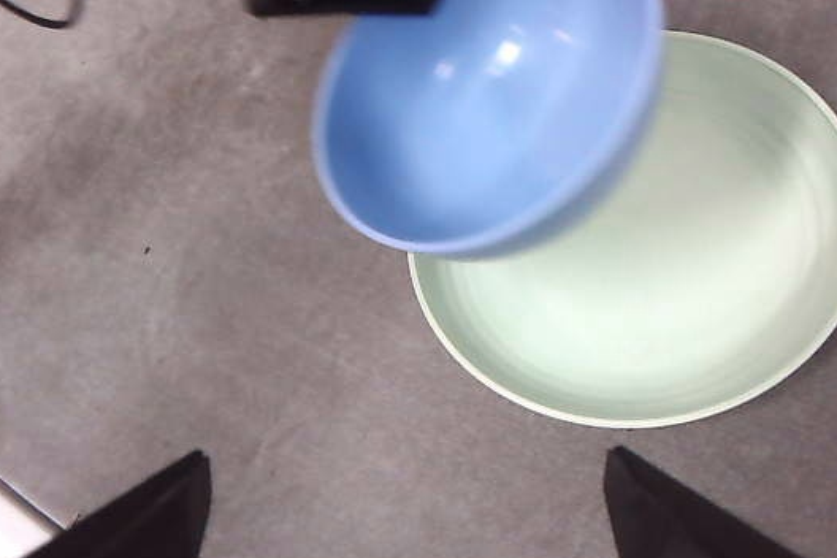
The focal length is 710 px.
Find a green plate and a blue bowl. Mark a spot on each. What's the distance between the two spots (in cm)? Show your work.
Green plate: at (714, 271), depth ≈ 32.5 cm
Blue bowl: at (474, 121), depth ≈ 30.7 cm
Gap in the image plane ≈ 12.7 cm
Depth gap = 32.5 - 30.7 = 1.8 cm
Straight-line distance = sqrt(gap in the image plane^2 + depth gap^2) = sqrt(12.7^2 + 1.8^2) = 12.8 cm
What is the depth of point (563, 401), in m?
0.32
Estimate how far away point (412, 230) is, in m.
0.28
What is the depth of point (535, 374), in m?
0.33
